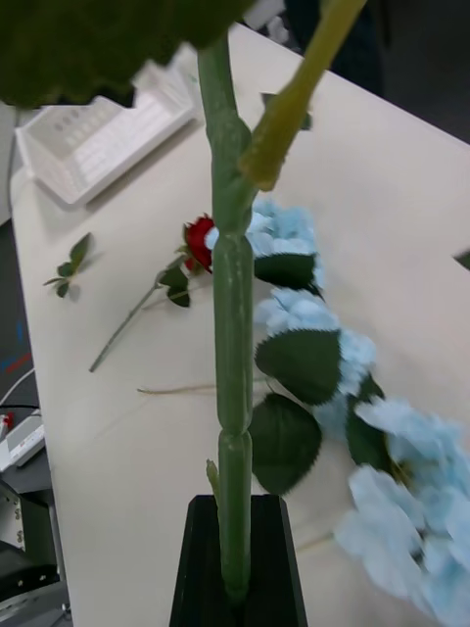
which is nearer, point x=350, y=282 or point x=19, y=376 point x=350, y=282
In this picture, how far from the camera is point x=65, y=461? 0.541 metres
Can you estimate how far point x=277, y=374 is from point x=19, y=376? 1.774 metres
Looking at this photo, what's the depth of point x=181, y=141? 0.785 metres
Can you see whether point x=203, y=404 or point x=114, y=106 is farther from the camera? point x=114, y=106
